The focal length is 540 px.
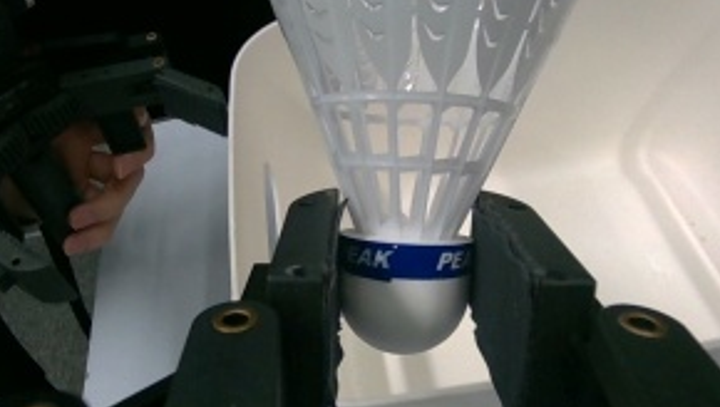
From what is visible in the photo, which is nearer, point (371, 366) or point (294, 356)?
point (294, 356)

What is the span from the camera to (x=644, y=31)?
28.9 centimetres

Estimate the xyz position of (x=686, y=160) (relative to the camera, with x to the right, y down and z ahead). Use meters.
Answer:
(0.198, -0.026, 0.328)

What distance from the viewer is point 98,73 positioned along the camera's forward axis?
0.803ft

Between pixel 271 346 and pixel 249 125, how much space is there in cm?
18.6

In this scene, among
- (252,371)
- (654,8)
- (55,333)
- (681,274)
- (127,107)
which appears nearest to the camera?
(252,371)

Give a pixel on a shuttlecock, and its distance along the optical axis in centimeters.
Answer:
[420, 83], 7.4 centimeters

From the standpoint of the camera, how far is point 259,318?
6.8cm

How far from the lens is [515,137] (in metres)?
0.34

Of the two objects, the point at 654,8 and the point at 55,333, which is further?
the point at 55,333

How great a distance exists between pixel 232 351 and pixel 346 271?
0.03 meters

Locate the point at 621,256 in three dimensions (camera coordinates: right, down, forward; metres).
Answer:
(0.153, 0.031, 0.317)

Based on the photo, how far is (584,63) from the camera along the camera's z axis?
0.987ft

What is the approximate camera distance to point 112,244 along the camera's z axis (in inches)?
14.67

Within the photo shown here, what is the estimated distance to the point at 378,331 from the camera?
0.09m

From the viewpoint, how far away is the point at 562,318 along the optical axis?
2.80 inches

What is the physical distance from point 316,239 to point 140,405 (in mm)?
33

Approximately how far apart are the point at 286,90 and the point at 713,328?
25.5 centimetres
